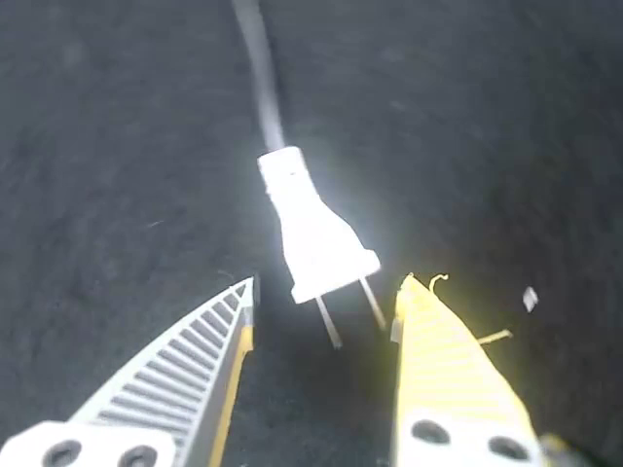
Depth to the surface at (427, 359), please.
a: 0.057 m
b: 0.092 m
c: 0.150 m
Answer: b
Depth to the surface at (89, 422), please.
a: 0.078 m
b: 0.125 m
Answer: a
Depth to the surface at (129, 446), please.
a: 0.102 m
b: 0.069 m
c: 0.047 m
d: 0.152 m
Answer: b
Depth to the surface at (193, 342), please.
a: 0.067 m
b: 0.098 m
Answer: b
Depth to the surface at (40, 449), please.
a: 0.037 m
b: 0.123 m
c: 0.224 m
d: 0.068 m
Answer: d
